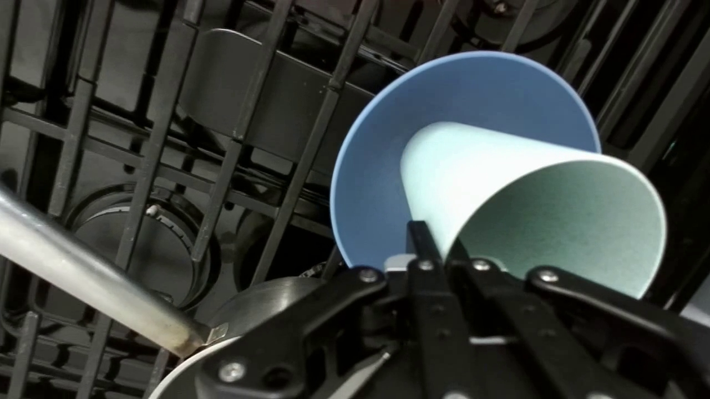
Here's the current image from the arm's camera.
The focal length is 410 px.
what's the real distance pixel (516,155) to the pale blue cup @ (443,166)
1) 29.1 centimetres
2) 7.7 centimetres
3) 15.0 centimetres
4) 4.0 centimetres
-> 4)
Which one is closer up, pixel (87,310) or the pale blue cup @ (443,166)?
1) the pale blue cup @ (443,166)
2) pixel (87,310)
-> 1)
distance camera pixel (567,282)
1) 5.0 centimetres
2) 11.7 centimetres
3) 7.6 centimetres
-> 2)
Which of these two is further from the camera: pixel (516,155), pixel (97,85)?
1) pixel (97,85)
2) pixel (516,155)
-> 1)
